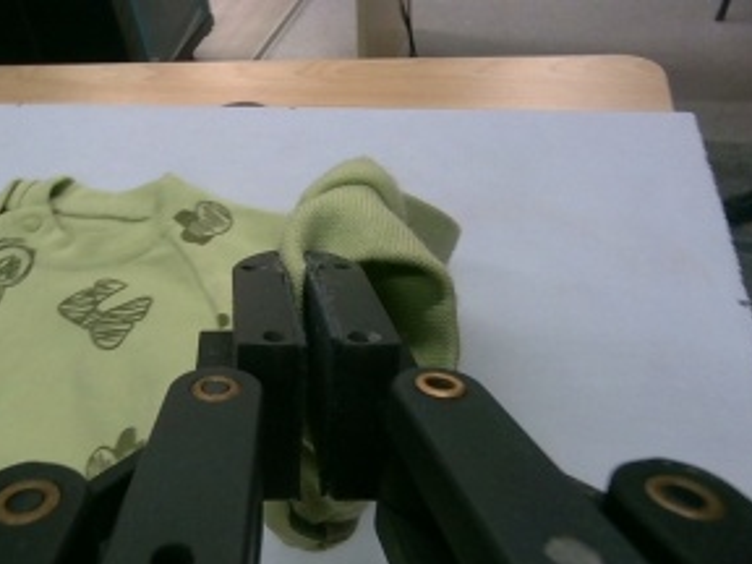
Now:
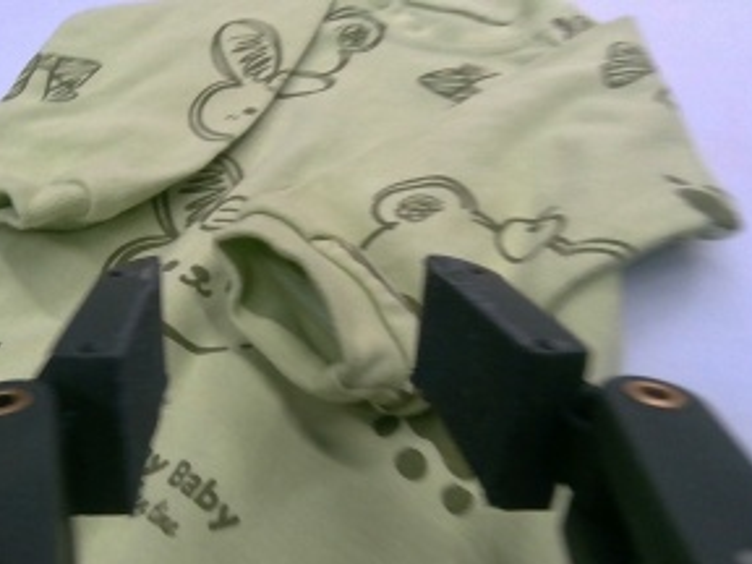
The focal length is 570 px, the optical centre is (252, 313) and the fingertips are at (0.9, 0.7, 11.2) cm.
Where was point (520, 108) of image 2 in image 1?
[139, 323]
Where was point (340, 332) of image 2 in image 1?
out of view
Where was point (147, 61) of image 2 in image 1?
out of view
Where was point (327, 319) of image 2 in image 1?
out of view
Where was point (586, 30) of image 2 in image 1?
[208, 215]
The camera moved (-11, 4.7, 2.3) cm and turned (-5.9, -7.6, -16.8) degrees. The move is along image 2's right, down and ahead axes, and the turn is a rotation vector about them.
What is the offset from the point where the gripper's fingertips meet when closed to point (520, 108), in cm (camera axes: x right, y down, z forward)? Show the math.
Same point in image 1: (139, 323)
Lens distortion: small
Corrected for the turn = (139, 323) rotated by (5.9, 7.6, 16.8) degrees = (225, 243)
Disparity in x = 225 - 520 = -295 px
Pixels from centre = 225 - 252 = -27 px
Depth = (focal length * move right - pixels from centre * move ahead) / disparity = (570 * (-11) - (-27) * 2.3) / (-295) = (-6270 - (-62.1)) / (-295) = -6207.9 / (-295) = 21.0 cm
Right of the camera = (x - centre x) * depth / focal length = (520 - 252) * 21.0 / 570 = 9.9 cm
Down from the camera = (y - centre y) * depth / focal length = (108 - 313) * 21.0 / 570 = -7.6 cm
Offset = (right, down, depth) - fingertips = (9.9, -7.6, 21.0) - (0.9, 0.7, 11.2) = (9.0, -8.3, 9.8) cm
Between the fingers? no
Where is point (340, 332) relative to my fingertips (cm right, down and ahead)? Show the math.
Same point in image 1: out of view, so can't triangulate
Estimated depth: about 12.6 cm
Right of the camera = (x - centre x) * depth / focal length = (340 - 252) * 12.6 / 570 = 1.9 cm
Down from the camera = (y - centre y) * depth / focal length = (332 - 313) * 12.6 / 570 = 0.4 cm
Offset = (right, down, depth) - fingertips = (1.9, 0.4, 12.6) - (0.9, 0.7, 11.2) = (1.0, -0.3, 1.4) cm
Between the fingers? maybe
